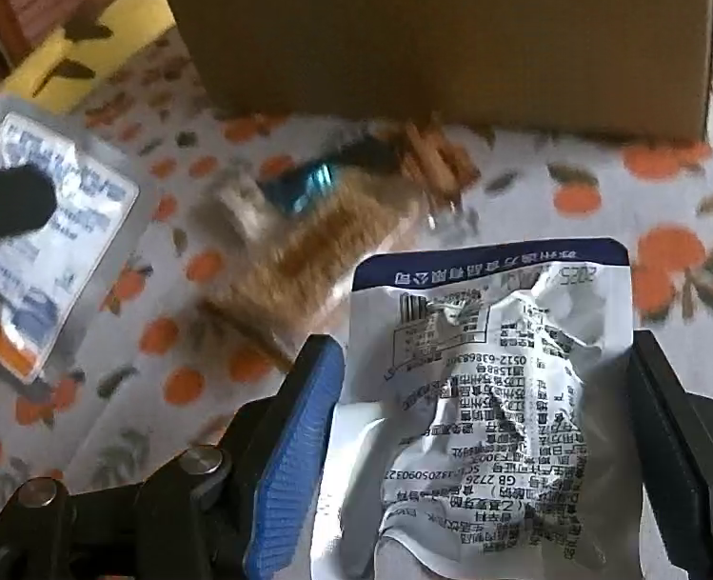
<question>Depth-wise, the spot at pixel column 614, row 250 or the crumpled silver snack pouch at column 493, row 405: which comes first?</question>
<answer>The crumpled silver snack pouch at column 493, row 405.</answer>
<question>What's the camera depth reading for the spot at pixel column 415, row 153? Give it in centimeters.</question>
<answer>Around 25.5cm.</answer>
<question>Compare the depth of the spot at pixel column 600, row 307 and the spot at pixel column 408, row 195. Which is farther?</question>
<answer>The spot at pixel column 408, row 195.</answer>
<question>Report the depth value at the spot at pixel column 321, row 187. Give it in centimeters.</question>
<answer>Around 26.2cm.</answer>
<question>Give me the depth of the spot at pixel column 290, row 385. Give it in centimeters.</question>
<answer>Around 10.4cm.</answer>
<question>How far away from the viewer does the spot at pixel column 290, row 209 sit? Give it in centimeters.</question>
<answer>Around 26.1cm.</answer>
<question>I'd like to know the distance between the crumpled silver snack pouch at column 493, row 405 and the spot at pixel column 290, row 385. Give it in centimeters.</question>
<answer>Around 3.6cm.</answer>
